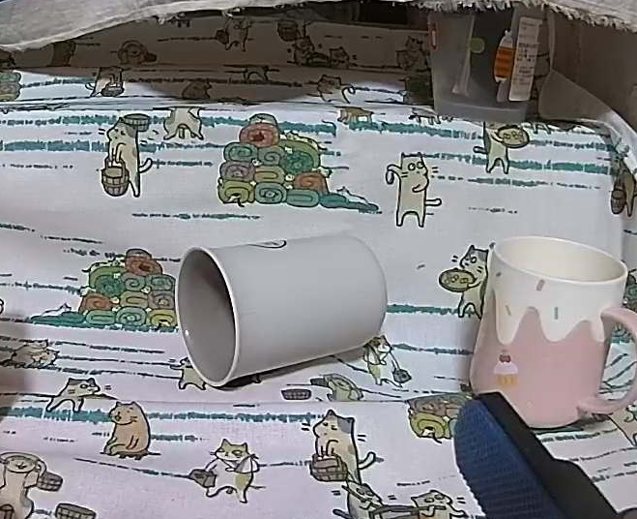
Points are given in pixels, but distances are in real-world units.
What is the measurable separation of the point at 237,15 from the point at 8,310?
327 mm

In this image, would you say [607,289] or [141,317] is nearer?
[607,289]

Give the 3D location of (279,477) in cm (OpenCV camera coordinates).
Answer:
(-1.6, 10.4, 27.0)

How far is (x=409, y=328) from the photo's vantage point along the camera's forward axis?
429 mm

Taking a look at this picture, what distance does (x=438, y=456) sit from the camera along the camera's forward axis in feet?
0.983

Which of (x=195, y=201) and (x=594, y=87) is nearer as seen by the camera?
(x=195, y=201)

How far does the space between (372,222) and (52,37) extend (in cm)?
28.3

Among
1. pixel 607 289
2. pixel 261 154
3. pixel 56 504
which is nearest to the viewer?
pixel 56 504

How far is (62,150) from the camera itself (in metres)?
0.370

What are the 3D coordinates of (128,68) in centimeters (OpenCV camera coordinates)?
(-16.0, -16.4, 47.1)

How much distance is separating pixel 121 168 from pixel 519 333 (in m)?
0.272

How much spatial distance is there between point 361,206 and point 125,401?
0.206 meters

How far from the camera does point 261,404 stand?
1.065 ft

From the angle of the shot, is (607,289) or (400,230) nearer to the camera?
(607,289)

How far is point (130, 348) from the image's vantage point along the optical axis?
380 mm

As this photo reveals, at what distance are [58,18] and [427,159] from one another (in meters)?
0.296

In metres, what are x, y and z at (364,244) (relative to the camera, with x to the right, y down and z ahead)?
(0.031, -0.010, 0.392)

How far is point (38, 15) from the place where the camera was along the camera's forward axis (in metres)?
0.394

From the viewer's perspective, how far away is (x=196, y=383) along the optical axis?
1.133ft

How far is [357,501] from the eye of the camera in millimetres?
256

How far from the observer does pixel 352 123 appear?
397mm

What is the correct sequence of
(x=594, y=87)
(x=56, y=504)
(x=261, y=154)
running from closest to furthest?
(x=56, y=504) < (x=261, y=154) < (x=594, y=87)

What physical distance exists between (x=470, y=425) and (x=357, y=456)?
193mm
